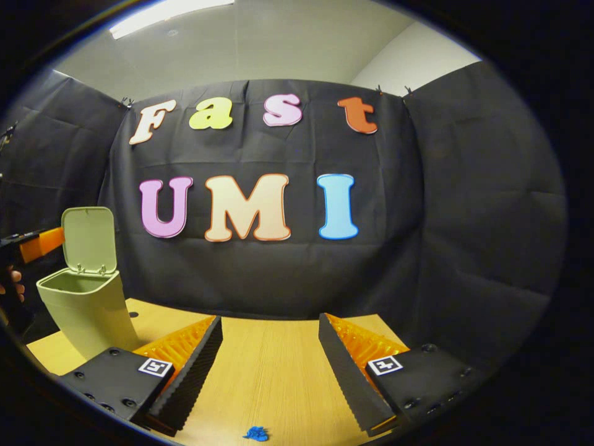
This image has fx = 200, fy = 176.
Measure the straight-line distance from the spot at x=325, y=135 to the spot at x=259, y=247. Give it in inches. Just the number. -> 24.6
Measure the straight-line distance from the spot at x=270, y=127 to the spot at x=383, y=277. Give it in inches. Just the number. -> 35.6
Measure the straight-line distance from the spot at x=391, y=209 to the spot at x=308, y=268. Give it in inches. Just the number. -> 17.3
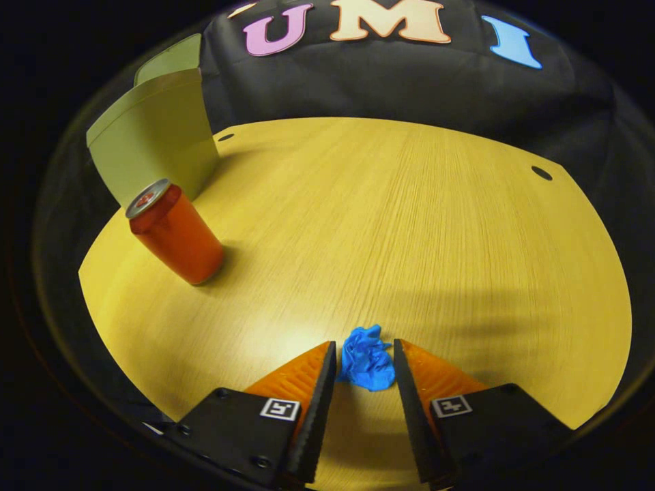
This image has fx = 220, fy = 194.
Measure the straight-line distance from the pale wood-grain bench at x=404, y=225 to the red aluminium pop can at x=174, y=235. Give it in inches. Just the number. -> 8.0
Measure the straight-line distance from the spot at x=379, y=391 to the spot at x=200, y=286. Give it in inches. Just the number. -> 7.5
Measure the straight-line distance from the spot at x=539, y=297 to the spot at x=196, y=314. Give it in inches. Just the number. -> 12.4
